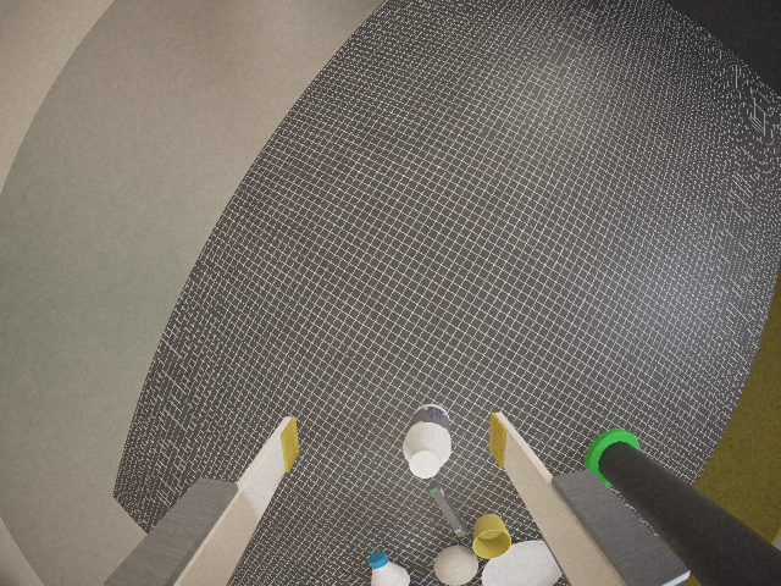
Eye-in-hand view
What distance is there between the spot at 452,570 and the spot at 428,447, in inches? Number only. 10
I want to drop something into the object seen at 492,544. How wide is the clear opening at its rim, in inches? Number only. 2
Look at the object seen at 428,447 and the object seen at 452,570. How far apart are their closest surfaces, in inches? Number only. 7
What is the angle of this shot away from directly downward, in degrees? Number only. 10
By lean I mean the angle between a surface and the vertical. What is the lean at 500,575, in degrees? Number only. 90
